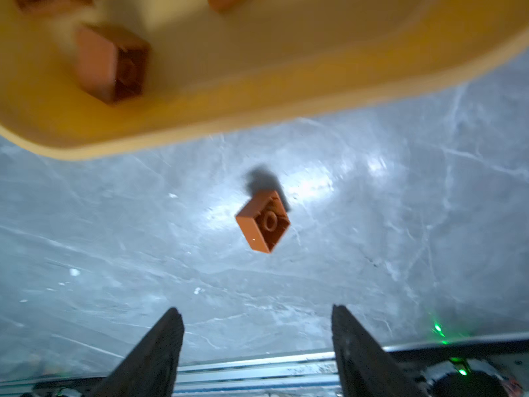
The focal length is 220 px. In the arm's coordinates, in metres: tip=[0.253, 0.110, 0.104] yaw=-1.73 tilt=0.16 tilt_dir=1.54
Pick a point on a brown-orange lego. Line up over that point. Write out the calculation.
Brown-orange lego: at (263, 218)
Where the gripper would land: (271, 213)
Offset right in the image ≈ -0.006 m
Offset up in the image ≈ -0.001 m
Image right, in the arm's axes = (cos(yaw), sin(yaw)) = (cos(-1.73), sin(-1.73)) = (-0.159, -0.987)
Image up, in the arm's axes = (-sin(yaw), cos(yaw)) = (0.987, -0.159)
Move = offset right · image right + offset up · image up = -0.006 · (-0.159, -0.987) + (-0.001) · (0.987, -0.159) = (0.000, 0.006) m
Goal = tip + move = (0.253, 0.110) + (0.000, 0.006) = (0.253, 0.116) m
Length of the move = √(0.000² + 0.006²) = 0.006 m
Lined up to begin with (within 0.02 m)? 0.006 < 0.02, so yes
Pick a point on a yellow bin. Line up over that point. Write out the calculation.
Yellow bin: at (278, 60)
Where the gripper would land: (271, 213)
Offset right in the image ≈ -0.002 m
Offset up in the image ≈ 0.094 m
Image right, in the arm's axes = (cos(yaw), sin(yaw)) = (cos(-1.73), sin(-1.73)) = (-0.159, -0.987)
Image up, in the arm's axes = (-sin(yaw), cos(yaw)) = (0.987, -0.159)
Move = offset right · image right + offset up · image up = -0.002 · (-0.159, -0.987) + 0.094 · (0.987, -0.159) = (0.093, -0.013) m
Goal = tip + move = (0.253, 0.110) + (0.093, -0.013) = (0.346, 0.097) m
Length of the move = √(0.093² + (-0.013)²) = 0.094 m
Lined up to begin with (within 0.02 m)? 0.094 ≥ 0.02, so no
